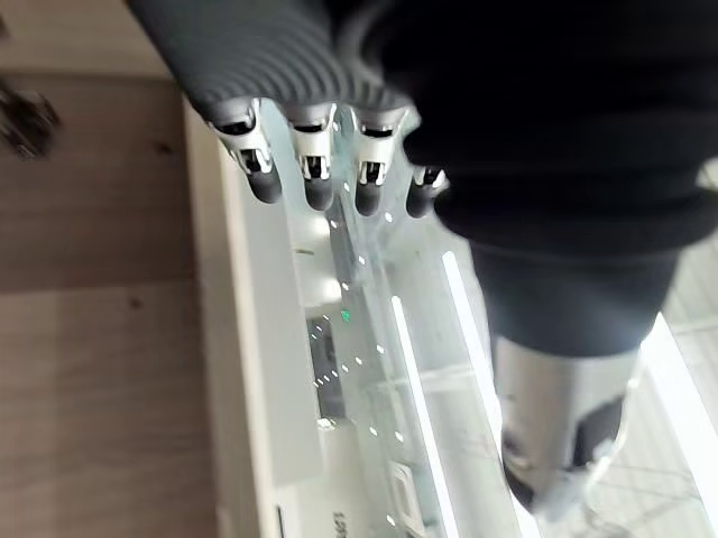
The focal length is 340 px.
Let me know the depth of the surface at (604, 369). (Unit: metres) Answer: 0.071
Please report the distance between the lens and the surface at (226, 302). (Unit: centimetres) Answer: 12.8
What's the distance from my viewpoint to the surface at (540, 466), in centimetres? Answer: 10.0
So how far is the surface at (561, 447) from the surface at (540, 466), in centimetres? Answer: 1.4
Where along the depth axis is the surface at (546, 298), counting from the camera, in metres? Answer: 0.067
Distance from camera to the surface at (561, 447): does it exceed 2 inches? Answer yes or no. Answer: yes
